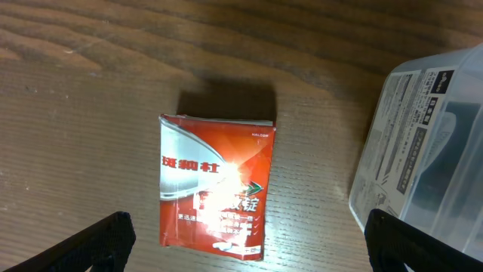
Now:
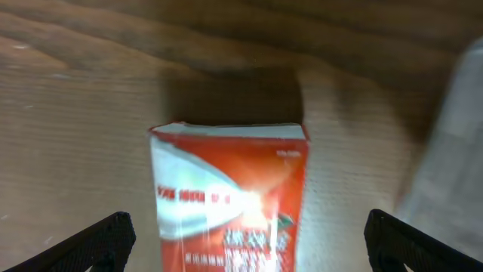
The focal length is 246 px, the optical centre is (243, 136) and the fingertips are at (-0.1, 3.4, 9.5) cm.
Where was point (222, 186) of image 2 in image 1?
[210, 158]
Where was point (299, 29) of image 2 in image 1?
[276, 53]
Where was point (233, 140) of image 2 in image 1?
[222, 124]
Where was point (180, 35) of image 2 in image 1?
[189, 50]
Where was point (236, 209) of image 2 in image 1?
[220, 176]
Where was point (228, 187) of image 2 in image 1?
[215, 158]
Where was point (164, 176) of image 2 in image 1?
[169, 148]
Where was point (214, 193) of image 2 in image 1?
[205, 163]
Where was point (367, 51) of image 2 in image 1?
[324, 70]
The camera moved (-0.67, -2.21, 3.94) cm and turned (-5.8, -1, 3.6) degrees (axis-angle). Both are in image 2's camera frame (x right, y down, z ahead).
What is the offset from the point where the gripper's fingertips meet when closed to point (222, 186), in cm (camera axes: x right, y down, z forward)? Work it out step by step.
Match in image 1: (210, 158)
Lens distortion: small
Without the rotation = (210, 158) rotated by (5.8, 1, -3.6) degrees = (215, 135)
Shift in y = 135 - 186 = -51 px
Pixels from centre = 135 - 136 = -1 px
Depth = (focal length * move down - pixels from centre * move ahead) / shift = (246 * (-2.21) - (-1) * 3.94) / (-51) = (-543.66 - (-3.94)) / (-51) = -539.72 / (-51) = 10.6 cm
Right of the camera = (x - centre x) * depth / focal length = (222 - 243) * 10.6 / 246 = -0.9 cm
Down from the camera = (y - centre y) * depth / focal length = (186 - 136) * 10.6 / 246 = 2.2 cm
Offset = (right, down, depth) - fingertips = (-0.9, 2.2, 10.6) - (-0.1, 3.4, 9.5) = (-0.8, -1.2, 1.1) cm
Would closing now pinch that exact spot? no
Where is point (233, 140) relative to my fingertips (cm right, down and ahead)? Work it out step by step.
Match in image 1: (222, 124)
Lens distortion: small
Without the rotation = (222, 124) rotated by (5.8, 1, -3.6) degrees = (225, 100)
Shift in y = 100 - 140 = -40 px
Pixels from centre = 100 - 136 = -36 px
Depth = (focal length * move down - pixels from centre * move ahead) / shift = (246 * (-2.21) - (-36) * 3.94) / (-40) = (-543.66 - (-141.84)) / (-40) = -401.82 / (-40) = 10.0 cm
Right of the camera = (x - centre x) * depth / focal length = (233 - 243) * 10.0 / 246 = -0.4 cm
Down from the camera = (y - centre y) * depth / focal length = (140 - 136) * 10.0 / 246 = 0.2 cm
Offset = (right, down, depth) - fingertips = (-0.4, 0.2, 10.0) - (-0.1, 3.4, 9.5) = (-0.3, -3.2, 0.5) cm
Would closing now pinch that exact spot? no
